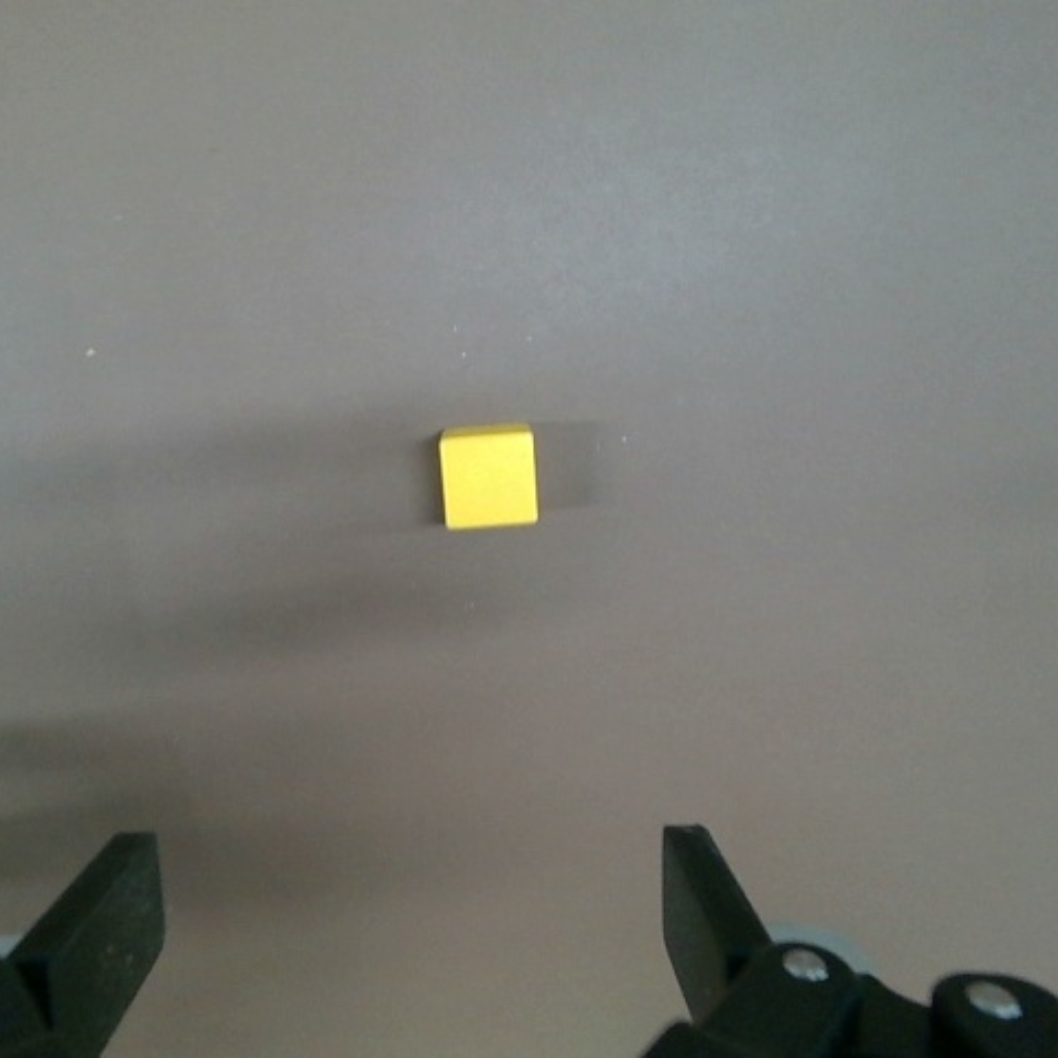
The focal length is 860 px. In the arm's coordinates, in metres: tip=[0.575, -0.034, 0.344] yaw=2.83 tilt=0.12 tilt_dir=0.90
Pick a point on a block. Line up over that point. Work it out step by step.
Block: pixel (488, 477)
Spot straight below the gripper: (466, 512)
Offset right in the picture ≈ 0.012 m
Offset up in the picture ≈ 0.021 m
Picture right, in the arm's axes = (cos(yaw), sin(yaw)) = (cos(2.83), sin(2.83)) = (-0.952, 0.307)
Picture up, in the arm's axes = (-sin(yaw), cos(yaw)) = (-0.307, -0.952)
Move = offset right × picture right + offset up × picture up = 0.012 × (-0.952, 0.307) + 0.021 × (-0.307, -0.952) = (-0.018, -0.016) m
Goal = tip + move = (0.575, -0.034) + (-0.018, -0.016) = (0.557, -0.050) m
Length of the move = √((-0.018)² + (-0.016)²) = 0.024 m
Already lined up (within 0.02 m)? 0.024 ≥ 0.02, so no
